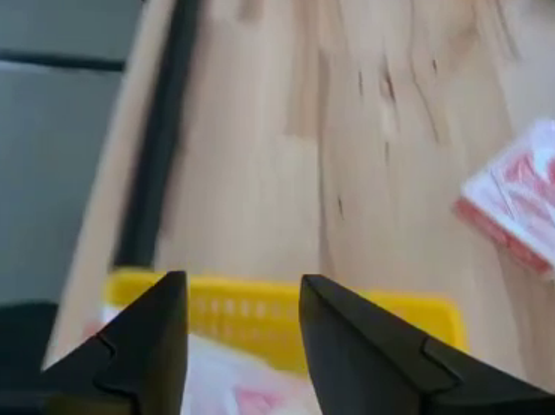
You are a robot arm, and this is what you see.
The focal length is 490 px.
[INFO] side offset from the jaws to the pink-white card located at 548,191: Right by 18.9 centimeters
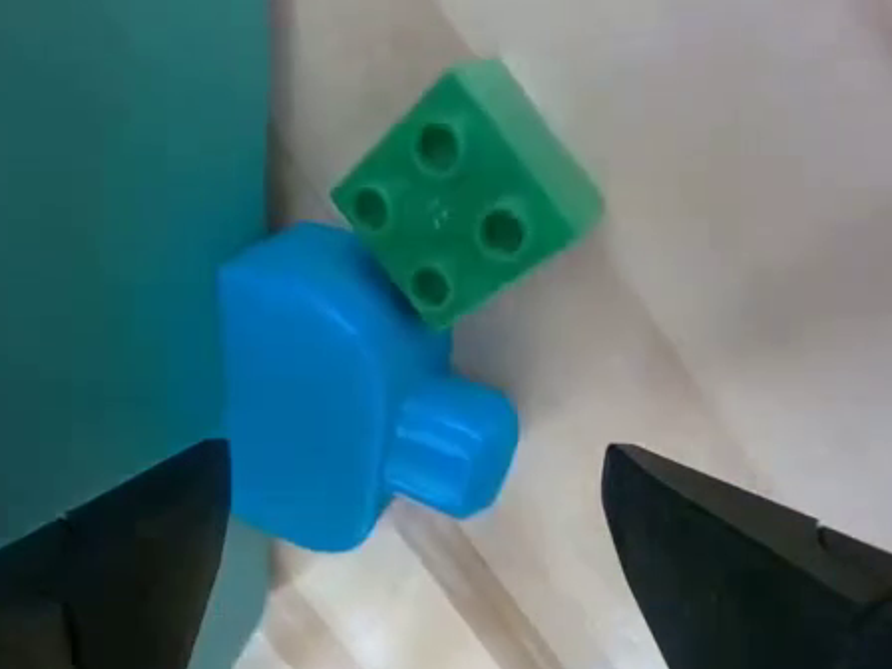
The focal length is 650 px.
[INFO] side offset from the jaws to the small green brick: Right by 0.7 centimeters
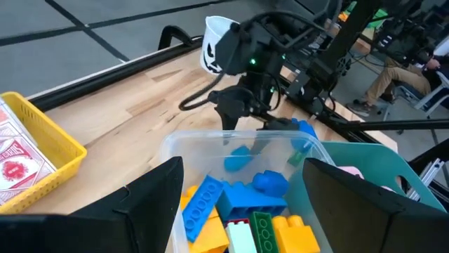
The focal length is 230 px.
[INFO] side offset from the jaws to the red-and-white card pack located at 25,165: Left by 25.7 centimeters
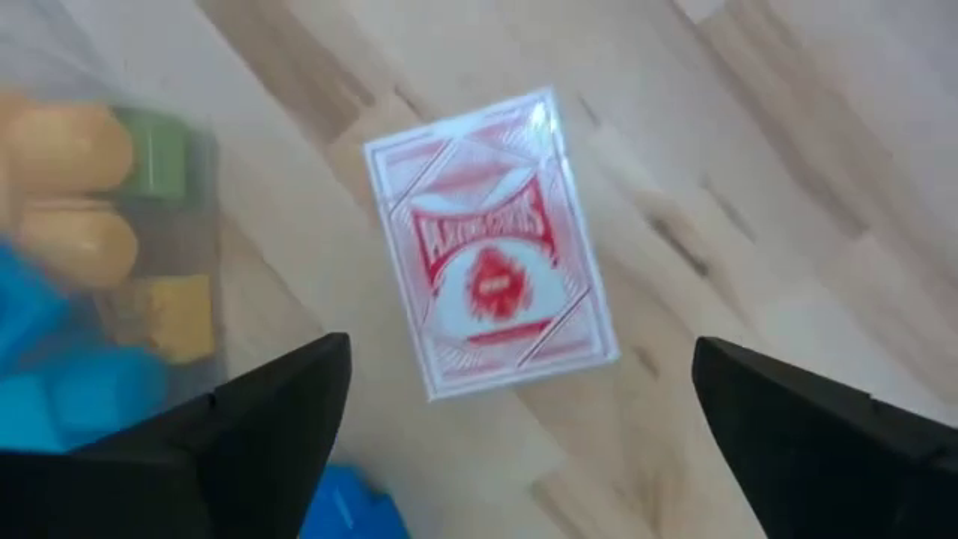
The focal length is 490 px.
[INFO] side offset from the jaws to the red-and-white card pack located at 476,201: Left by 1.2 centimeters
